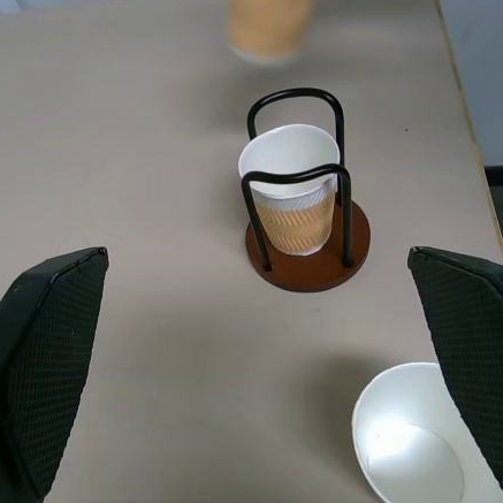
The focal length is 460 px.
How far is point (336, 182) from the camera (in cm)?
30.6
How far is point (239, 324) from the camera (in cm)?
34.8
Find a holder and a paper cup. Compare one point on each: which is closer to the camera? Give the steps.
Holder: pixel (318, 272), depth ≈ 34.9 cm
Paper cup: pixel (295, 212), depth ≈ 30.6 cm
Depths: 30.6 < 34.9
Closer: paper cup
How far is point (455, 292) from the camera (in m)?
0.09
